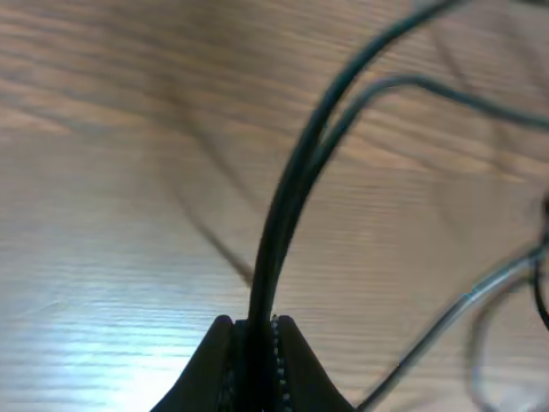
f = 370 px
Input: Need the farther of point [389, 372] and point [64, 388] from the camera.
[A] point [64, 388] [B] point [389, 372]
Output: [B]
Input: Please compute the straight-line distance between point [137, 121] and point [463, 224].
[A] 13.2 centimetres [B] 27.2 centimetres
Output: [B]
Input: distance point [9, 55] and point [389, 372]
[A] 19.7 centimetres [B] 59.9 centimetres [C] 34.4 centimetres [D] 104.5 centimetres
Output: [C]
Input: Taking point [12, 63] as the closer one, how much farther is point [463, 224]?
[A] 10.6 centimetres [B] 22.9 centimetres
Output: [A]
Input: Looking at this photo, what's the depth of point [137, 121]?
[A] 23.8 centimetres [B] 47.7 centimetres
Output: [A]
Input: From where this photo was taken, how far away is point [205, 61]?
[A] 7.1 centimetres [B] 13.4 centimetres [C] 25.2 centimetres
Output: [C]
